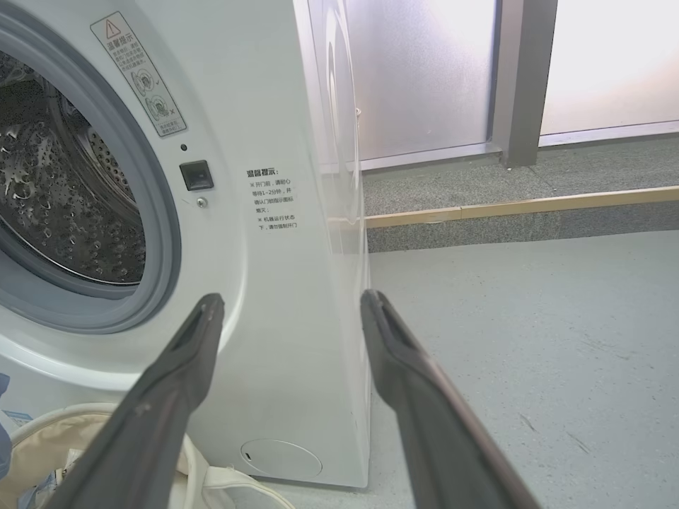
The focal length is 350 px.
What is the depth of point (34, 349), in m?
0.458
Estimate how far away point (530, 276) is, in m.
0.821
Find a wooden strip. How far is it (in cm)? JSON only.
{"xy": [593, 202], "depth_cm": 83.9}
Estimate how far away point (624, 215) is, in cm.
84.1
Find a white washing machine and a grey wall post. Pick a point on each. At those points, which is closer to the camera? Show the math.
White washing machine: at (194, 100), depth ≈ 22.7 cm
Grey wall post: at (530, 61), depth ≈ 91.2 cm
Compare the depths: 22.7 < 91.2
Closer to the camera: white washing machine
